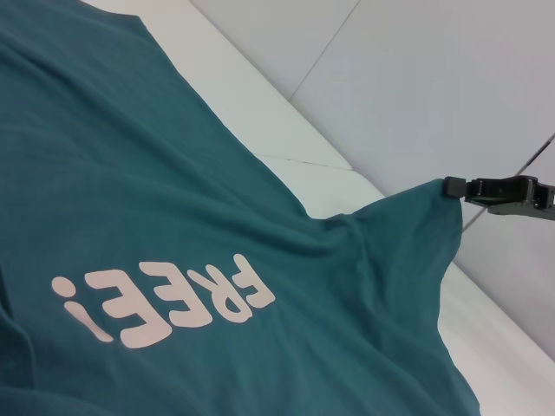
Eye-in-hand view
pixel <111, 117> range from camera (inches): 17.6
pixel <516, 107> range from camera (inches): 29.4
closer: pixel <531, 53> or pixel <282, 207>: pixel <282, 207>
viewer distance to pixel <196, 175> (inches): 18.1
